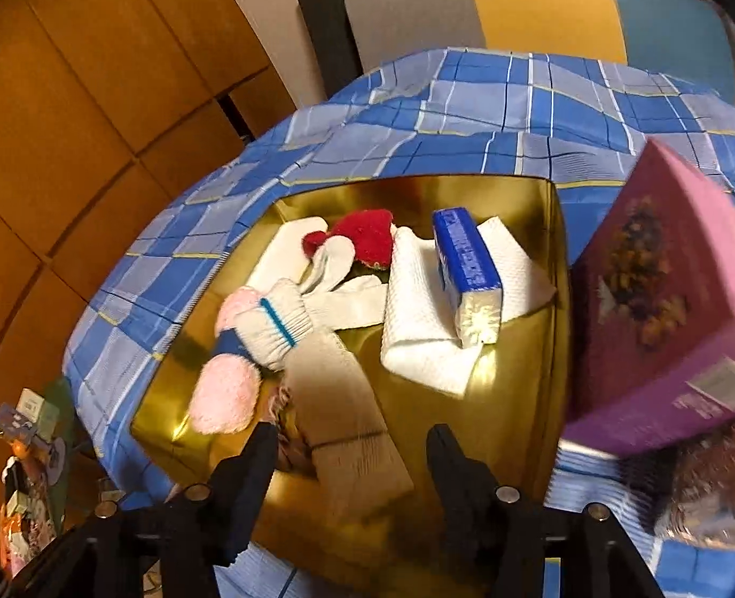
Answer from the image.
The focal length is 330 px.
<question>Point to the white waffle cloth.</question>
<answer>(418, 310)</answer>
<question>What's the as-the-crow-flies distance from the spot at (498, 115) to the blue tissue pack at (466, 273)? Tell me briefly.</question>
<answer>Just about 16.5 inches.</answer>
